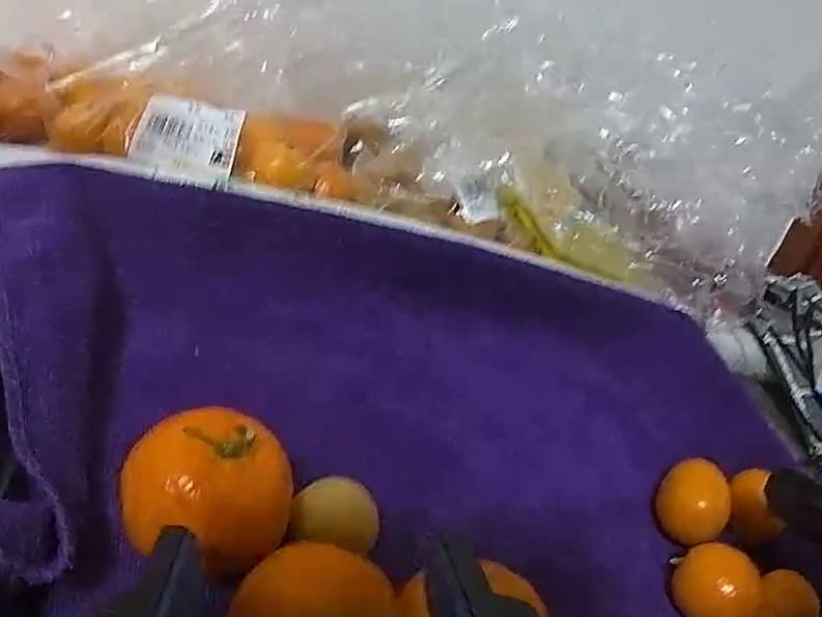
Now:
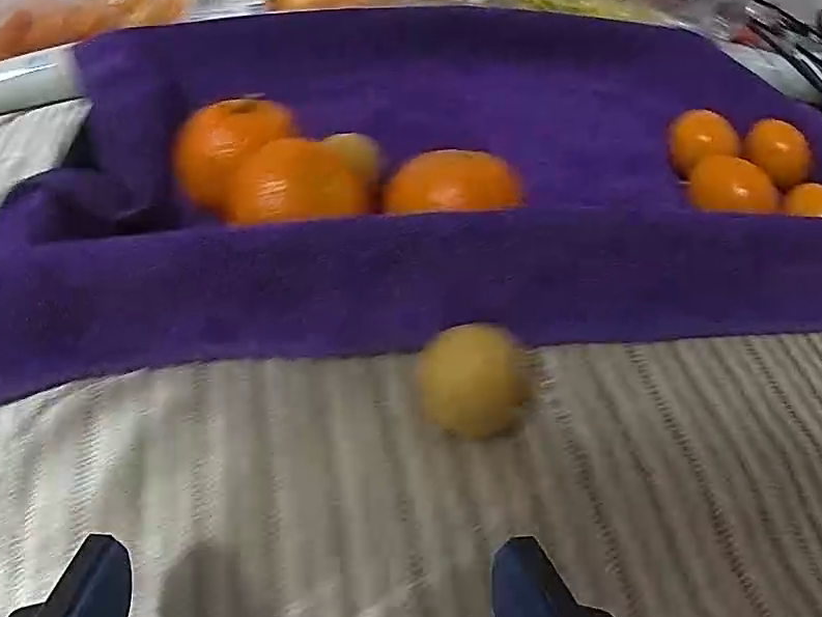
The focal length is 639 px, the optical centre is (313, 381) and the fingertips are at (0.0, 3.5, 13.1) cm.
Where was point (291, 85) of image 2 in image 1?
[250, 301]
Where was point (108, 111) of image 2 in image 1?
[24, 332]
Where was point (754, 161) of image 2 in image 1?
[741, 537]
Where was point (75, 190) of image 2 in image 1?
out of view
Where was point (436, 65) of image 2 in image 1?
[424, 314]
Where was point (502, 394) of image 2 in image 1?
out of view
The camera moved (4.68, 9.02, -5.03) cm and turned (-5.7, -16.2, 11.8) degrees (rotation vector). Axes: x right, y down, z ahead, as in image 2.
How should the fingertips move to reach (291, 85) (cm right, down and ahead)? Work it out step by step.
Same point in image 1: (250, 301)
Lens distortion: too large to triangulate
Estimated depth ≈ 29.0 cm
Right of the camera ≈ -1.1 cm
Down from the camera ≈ -14.5 cm
Offset = (right, down, depth) - fingertips = (-1.1, -14.5, 29.0) - (0.0, 3.5, 13.1) = (-1.1, -18.0, 15.9) cm
Between the fingers? no
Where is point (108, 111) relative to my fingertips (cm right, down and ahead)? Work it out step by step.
Same point in image 1: (24, 332)
Lens distortion: too large to triangulate
Estimated depth ≈ 22.7 cm
Right of the camera ≈ -8.1 cm
Down from the camera ≈ -10.7 cm
Offset = (right, down, depth) - fingertips = (-8.1, -10.7, 22.7) - (0.0, 3.5, 13.1) = (-8.1, -14.2, 9.6) cm
Between the fingers? no
